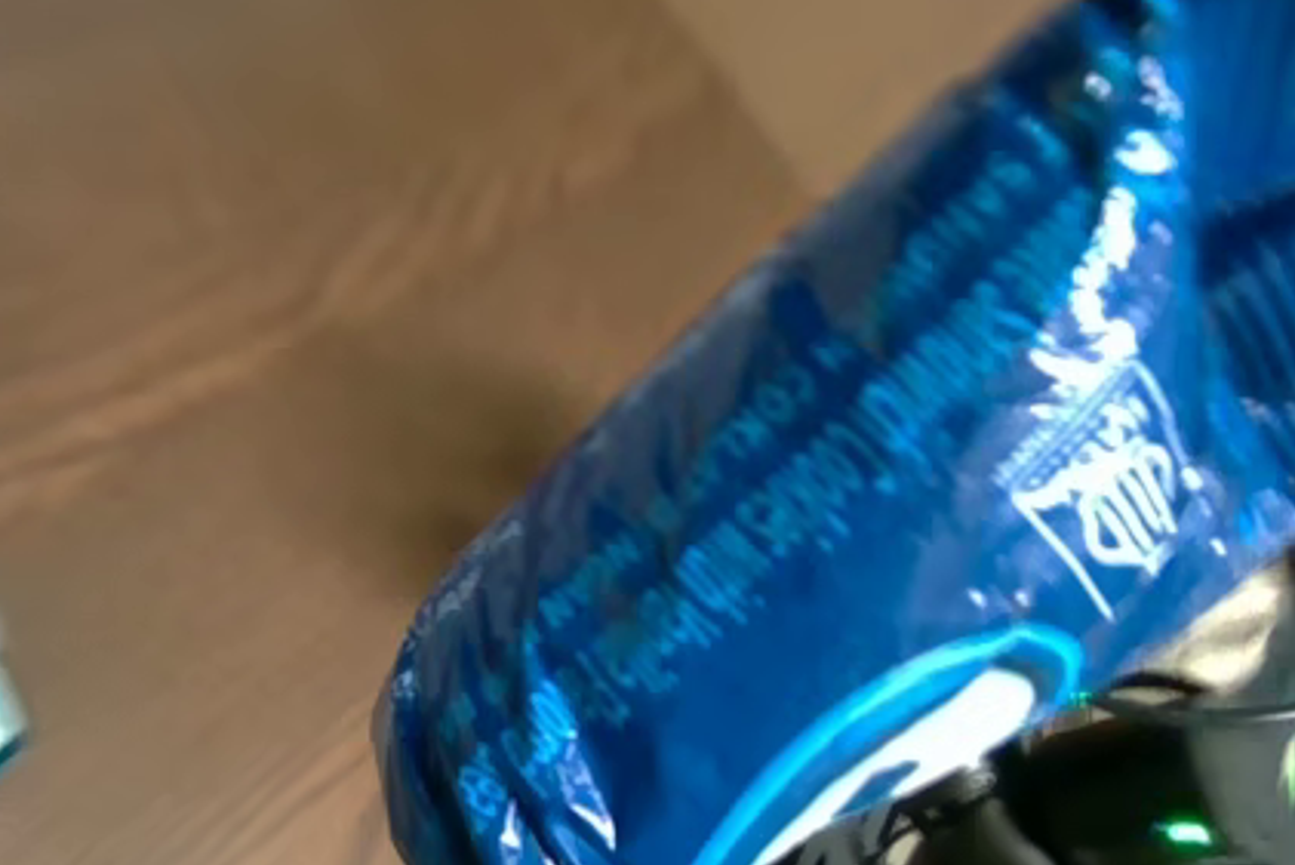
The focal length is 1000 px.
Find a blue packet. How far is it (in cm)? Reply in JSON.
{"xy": [964, 450], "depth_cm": 6.9}
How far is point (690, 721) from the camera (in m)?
0.07
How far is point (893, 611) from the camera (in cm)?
7.1
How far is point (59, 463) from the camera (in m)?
0.42
